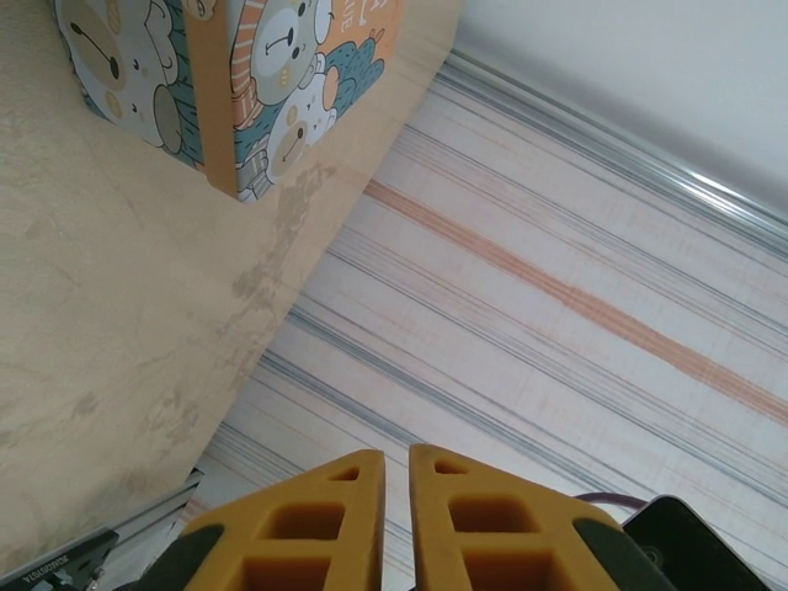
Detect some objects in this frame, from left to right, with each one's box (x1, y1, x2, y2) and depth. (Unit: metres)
1. cartoon bear box: [55, 0, 181, 153]; 0.153 m
2. cartoon bear box: [239, 54, 339, 201]; 0.193 m
3. black plastic device: [623, 496, 770, 591]; 0.145 m

